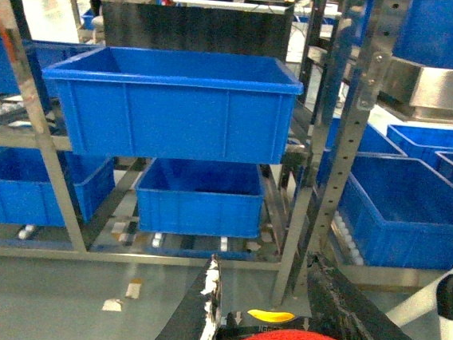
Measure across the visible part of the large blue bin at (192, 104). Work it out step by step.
True span ≈ 42.2 cm
Endpoints: (60, 98), (291, 110)
Span in pixels = √((291 − 60)² + (110 − 98)²) = 231 px
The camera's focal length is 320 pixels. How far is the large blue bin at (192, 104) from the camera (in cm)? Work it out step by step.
Depth = focal length × true span ÷ span in pixels = 320 × 42.2 ÷ 231 = 58.5 cm
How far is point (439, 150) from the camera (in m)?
1.319
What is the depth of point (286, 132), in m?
0.637
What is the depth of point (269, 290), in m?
1.224
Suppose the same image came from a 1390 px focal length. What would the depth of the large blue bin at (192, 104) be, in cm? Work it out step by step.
Depth = focal length × true span ÷ span in pixels = 1390 × 42.2 ÷ 231 = 253.9 cm
